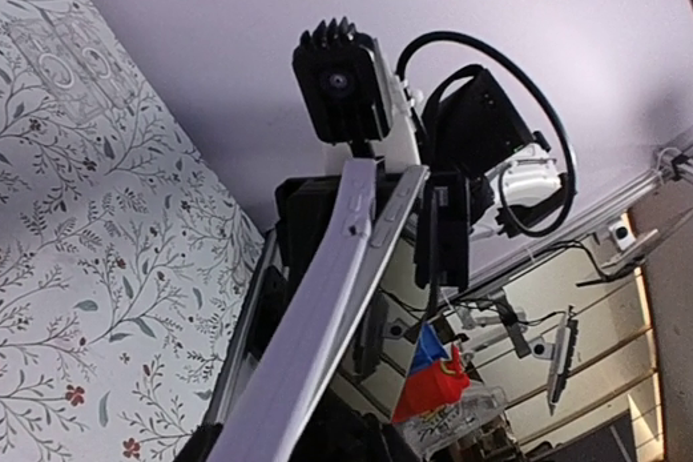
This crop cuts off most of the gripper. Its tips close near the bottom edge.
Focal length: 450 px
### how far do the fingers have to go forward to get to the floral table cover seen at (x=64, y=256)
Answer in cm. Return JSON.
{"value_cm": 24.3}

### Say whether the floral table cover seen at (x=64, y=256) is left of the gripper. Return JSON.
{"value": true}

